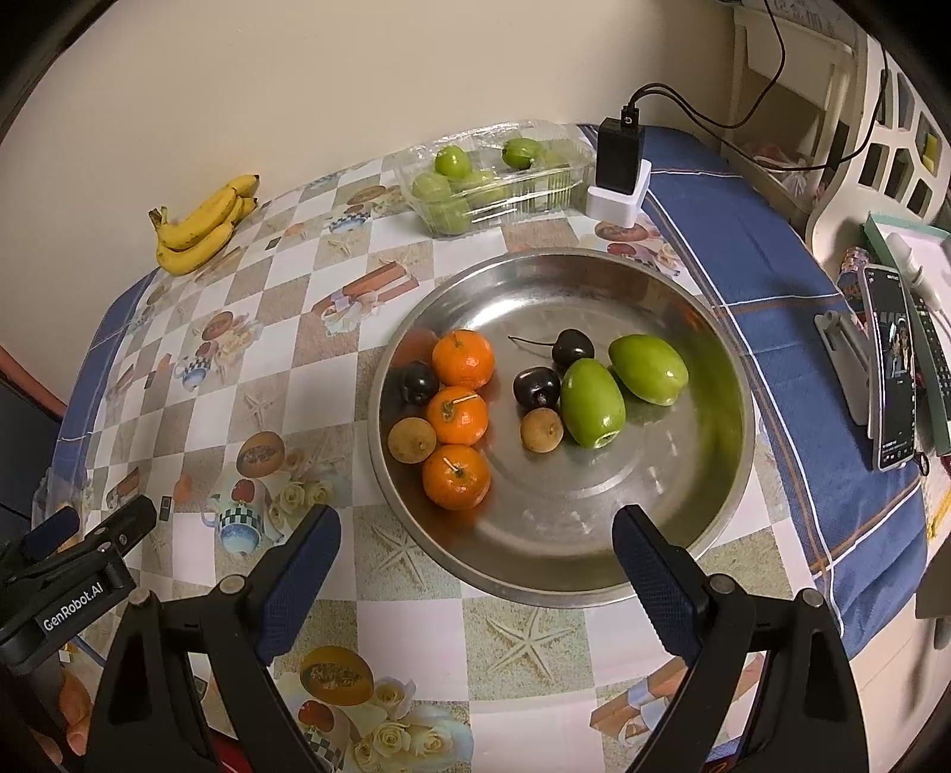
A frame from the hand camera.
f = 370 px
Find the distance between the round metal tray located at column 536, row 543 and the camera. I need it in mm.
Roughly 197 millimetres.
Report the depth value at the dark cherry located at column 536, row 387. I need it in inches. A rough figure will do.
Somewhere near 8 inches.
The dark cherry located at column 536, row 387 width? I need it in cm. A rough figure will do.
The dark cherry located at column 536, row 387: about 3 centimetres.
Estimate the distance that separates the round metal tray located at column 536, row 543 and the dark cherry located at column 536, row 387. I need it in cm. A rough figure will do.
I get 9 centimetres.
